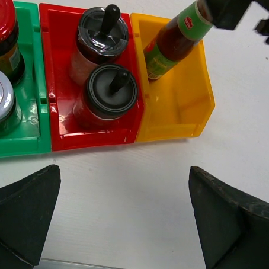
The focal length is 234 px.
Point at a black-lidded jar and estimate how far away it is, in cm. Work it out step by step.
Pixel: (102, 28)
Endpoints: (76, 39), (123, 50)
Apparent size = sqrt((123 - 76)^2 + (50 - 39)^2) = 48 px
Physical size: about 5.6 cm
Distance = focal length * physical size / apparent size = 234 * 5.6 / 48 = 27.3 cm
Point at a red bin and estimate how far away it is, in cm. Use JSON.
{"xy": [95, 137], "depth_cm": 32.0}
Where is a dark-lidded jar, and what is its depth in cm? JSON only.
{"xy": [111, 90], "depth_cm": 25.8}
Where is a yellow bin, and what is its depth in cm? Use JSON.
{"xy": [183, 116], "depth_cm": 41.6}
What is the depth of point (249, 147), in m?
0.47
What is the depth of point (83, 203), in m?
0.34
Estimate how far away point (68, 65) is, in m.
0.35
